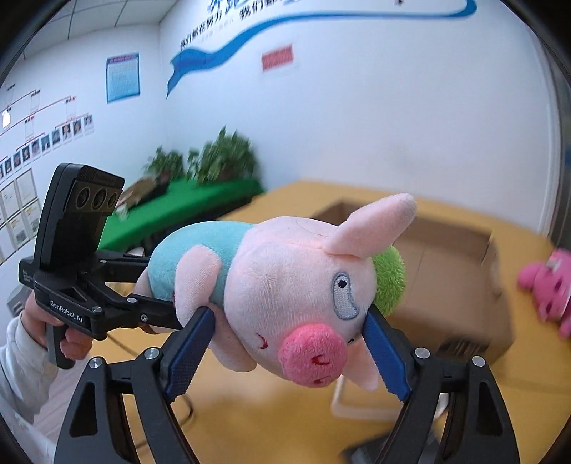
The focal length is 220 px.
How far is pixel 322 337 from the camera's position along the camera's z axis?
0.285 ft

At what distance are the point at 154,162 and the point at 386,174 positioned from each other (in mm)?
2085

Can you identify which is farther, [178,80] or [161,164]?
[161,164]

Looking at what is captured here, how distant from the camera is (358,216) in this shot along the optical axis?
93mm

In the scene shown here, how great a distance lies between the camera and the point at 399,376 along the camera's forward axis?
61 millimetres

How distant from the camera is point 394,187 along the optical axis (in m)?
0.887

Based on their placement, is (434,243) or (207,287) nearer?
(207,287)

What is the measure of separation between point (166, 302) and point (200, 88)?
1862 millimetres

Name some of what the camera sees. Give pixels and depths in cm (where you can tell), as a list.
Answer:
- green fuzzy toy (391, 278)
- bright pink plush (550, 286)
- box (446, 257): 44.1 cm

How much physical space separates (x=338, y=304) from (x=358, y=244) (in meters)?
0.029

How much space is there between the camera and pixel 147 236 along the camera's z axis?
956mm

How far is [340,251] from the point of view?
99mm

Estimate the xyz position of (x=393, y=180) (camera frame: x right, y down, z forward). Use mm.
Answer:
(483, -305, 874)

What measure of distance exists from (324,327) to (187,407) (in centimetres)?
27.9

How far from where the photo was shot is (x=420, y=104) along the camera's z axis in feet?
2.041

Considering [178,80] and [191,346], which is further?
[178,80]

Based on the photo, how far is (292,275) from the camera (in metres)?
0.095

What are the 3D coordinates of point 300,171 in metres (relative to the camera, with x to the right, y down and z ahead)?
(0.082, -0.429, 1.173)
